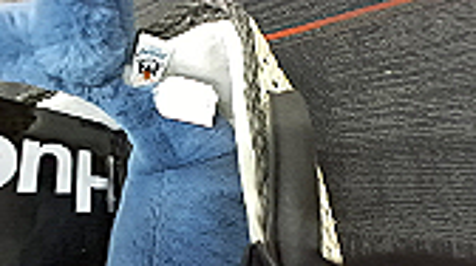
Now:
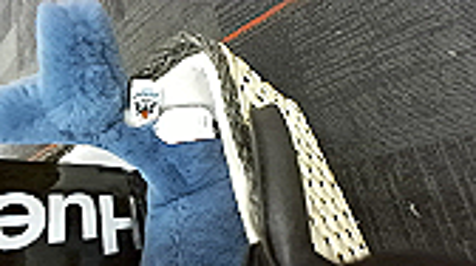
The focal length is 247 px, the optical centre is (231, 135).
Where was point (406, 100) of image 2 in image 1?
[456, 179]
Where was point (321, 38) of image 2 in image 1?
[364, 73]
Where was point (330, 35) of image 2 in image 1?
[375, 73]
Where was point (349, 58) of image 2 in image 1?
[394, 106]
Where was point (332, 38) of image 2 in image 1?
[378, 77]
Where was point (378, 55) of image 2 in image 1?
[431, 113]
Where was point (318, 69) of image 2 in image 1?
[351, 109]
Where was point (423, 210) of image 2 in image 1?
out of view
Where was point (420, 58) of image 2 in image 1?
out of view
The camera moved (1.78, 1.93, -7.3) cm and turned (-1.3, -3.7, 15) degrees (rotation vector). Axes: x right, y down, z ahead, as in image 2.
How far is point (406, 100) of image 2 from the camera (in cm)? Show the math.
Same point in image 1: (456, 179)
Lens distortion: small
With the camera's turn undone = (456, 179) rotated by (1.3, 3.7, -15) degrees = (490, 110)
Shift in x = 490 - 406 = 84 px
Pixels from centre = 490 - 231 = 259 px
Depth = (focal length * move right - pixels from centre * move ahead) / shift = (247 * 1.78 - 259 * (-7.3)) / 84 = (439.66 - (-1890.7)) / 84 = 2330.36 / 84 = 27.7 cm
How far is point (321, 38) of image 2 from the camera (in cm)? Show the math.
Same point in image 1: (364, 73)
Lens distortion: small
With the camera's turn undone = (364, 73) rotated by (1.3, 3.7, -15) degrees = (364, 29)
Shift in x = 364 - 321 = 43 px
Pixels from centre = 364 - 231 = 133 px
Depth = (focal length * move right - pixels from centre * move ahead) / shift = (247 * 1.78 - 133 * (-7.3)) / 43 = (439.66 - (-970.9)) / 43 = 1410.56 / 43 = 32.8 cm
